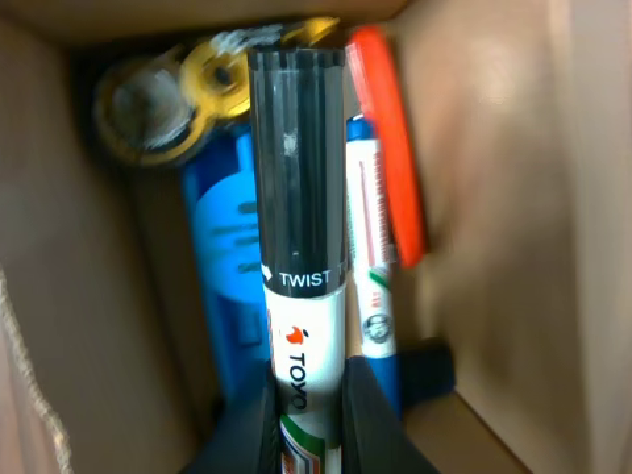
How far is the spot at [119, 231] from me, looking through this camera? 6.7 in.
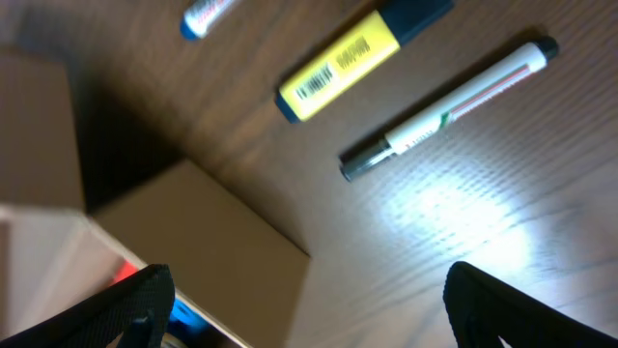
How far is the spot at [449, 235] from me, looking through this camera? 9.1 in.
